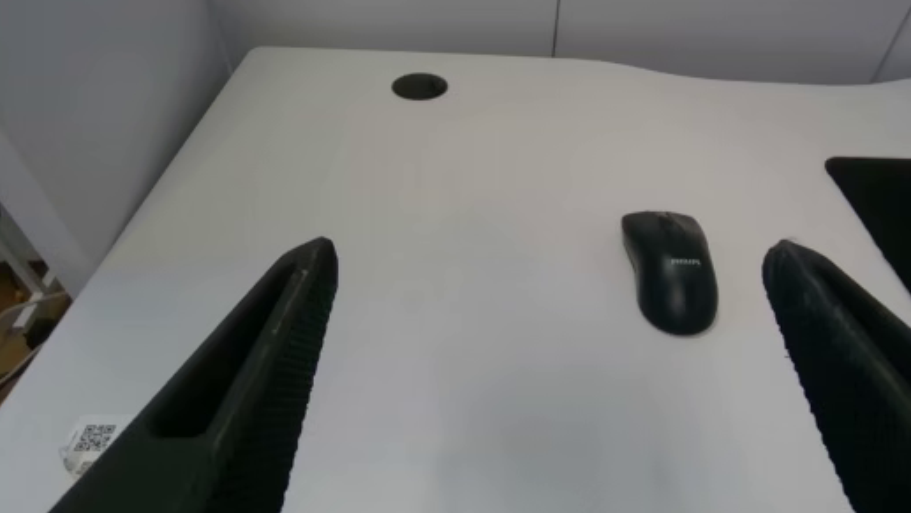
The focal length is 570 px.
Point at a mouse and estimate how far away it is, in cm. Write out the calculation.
Pixel: (663, 235)
Endpoints: (636, 280), (710, 263)
Size in the image = √((710 − 636)² + (280 − 263)²) = 76 px
Real size ≈ 5.0 cm
Distance from the camera = focal length × real size / size in the image = 570 × 5.0 / 76 = 37.5 cm
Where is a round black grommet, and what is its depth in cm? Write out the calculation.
Pixel: (416, 87)
Endpoints: (392, 86), (446, 86)
Size in the image = 446 − 392 = 54 px
Real size ≈ 5.7 cm
Distance from the camera = focal length × real size / size in the image = 570 × 5.7 / 54 = 60.2 cm
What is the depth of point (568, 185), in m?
0.494
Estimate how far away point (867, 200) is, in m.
0.503
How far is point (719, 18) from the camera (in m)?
0.660
